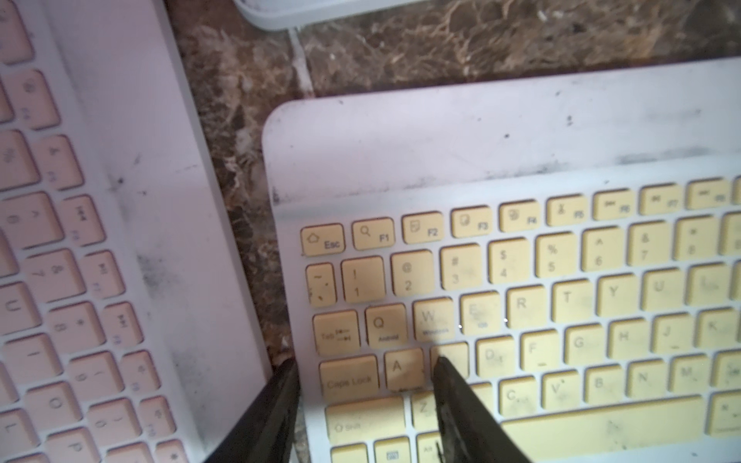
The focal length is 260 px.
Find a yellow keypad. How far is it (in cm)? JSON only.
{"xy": [472, 220], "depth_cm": 8.4}
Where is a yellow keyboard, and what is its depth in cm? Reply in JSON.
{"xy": [567, 282], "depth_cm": 8.8}
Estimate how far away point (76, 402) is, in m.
0.086
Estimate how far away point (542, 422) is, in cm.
9.5
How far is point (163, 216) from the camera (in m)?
0.080
